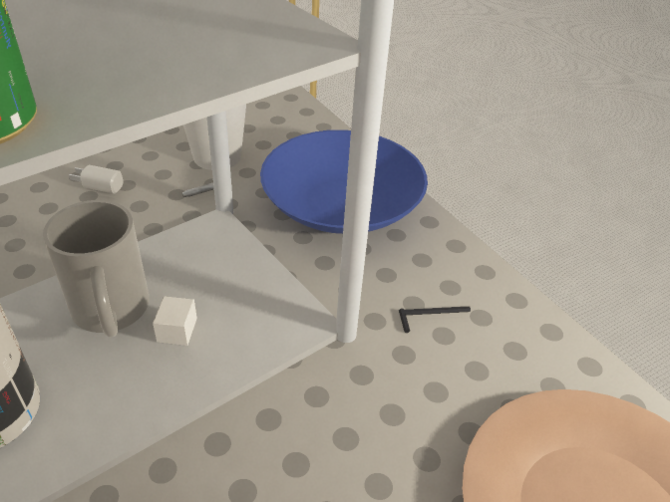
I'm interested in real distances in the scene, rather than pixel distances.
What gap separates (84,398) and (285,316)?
0.566ft

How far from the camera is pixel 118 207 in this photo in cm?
49.8

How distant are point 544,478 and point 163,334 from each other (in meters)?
0.303

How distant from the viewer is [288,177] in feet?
2.211

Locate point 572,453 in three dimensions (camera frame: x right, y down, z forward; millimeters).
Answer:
(170, 145, 460)

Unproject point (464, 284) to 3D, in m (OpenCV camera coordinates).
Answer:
(0.119, 0.031, 0.587)

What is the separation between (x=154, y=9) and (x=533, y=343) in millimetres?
393

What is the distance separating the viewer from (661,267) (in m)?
1.800

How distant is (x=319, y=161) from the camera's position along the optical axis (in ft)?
2.295

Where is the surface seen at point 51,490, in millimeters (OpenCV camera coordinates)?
(-190, 160, 411)

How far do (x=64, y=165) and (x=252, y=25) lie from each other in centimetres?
40.7

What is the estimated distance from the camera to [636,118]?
2.408 meters

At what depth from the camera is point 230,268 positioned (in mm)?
575

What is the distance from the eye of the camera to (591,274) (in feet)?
5.788

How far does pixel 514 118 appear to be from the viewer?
237.2 centimetres

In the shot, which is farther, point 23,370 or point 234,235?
point 234,235

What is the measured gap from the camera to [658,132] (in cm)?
233.5

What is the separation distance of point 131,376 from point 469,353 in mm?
274

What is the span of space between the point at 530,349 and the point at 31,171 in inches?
16.30
